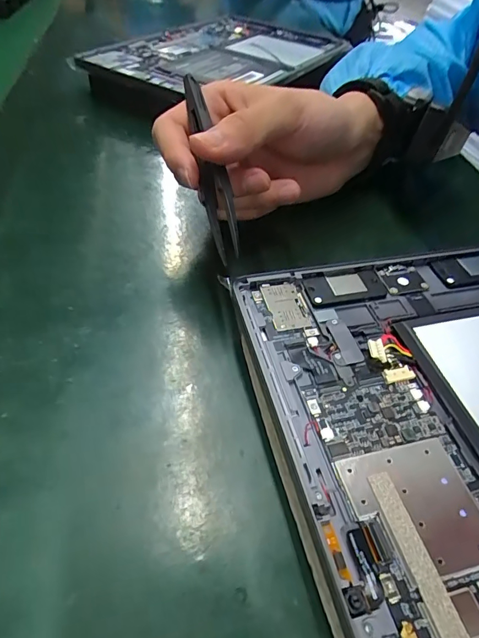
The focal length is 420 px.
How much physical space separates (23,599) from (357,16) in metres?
1.207

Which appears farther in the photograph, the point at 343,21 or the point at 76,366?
the point at 343,21

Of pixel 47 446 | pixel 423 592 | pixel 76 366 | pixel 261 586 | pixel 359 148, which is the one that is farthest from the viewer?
pixel 359 148

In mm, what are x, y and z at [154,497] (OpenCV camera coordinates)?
(-31, 64, 149)

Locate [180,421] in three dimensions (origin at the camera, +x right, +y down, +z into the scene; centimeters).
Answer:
(-2.4, 4.2, 17.1)

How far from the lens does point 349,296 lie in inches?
7.53

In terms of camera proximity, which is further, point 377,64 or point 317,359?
point 377,64

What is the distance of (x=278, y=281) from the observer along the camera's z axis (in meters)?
0.193

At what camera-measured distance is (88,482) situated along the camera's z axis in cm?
15.0

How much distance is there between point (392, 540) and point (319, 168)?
0.204 metres

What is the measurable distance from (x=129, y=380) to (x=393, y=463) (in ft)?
0.363

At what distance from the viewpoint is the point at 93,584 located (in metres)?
0.130

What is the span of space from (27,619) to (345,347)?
0.458 ft

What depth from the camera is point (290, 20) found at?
87.6cm

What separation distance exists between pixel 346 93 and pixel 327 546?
26.4cm

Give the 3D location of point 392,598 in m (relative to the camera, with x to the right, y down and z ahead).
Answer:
(0.041, 0.075, 0.112)

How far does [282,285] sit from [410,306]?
0.194 ft

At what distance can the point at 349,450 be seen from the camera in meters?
0.140

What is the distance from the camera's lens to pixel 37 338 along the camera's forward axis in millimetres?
195

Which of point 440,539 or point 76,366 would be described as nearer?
point 440,539

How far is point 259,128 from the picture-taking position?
19.6 centimetres

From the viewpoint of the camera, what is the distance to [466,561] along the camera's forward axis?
11.8 centimetres

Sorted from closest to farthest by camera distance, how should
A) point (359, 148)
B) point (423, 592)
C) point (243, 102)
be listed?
point (423, 592)
point (243, 102)
point (359, 148)
